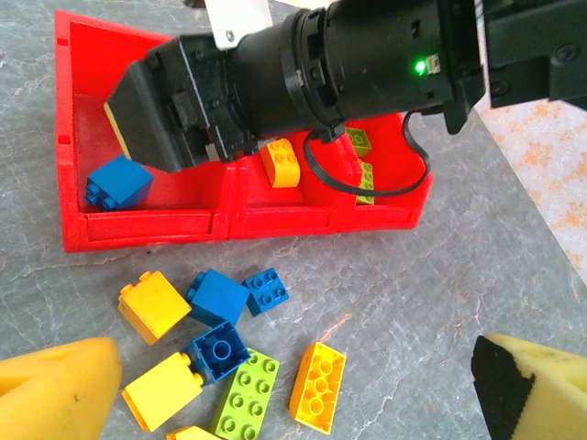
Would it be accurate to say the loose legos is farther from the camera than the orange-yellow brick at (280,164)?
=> no
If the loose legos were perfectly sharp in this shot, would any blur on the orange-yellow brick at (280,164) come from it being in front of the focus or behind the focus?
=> behind the focus
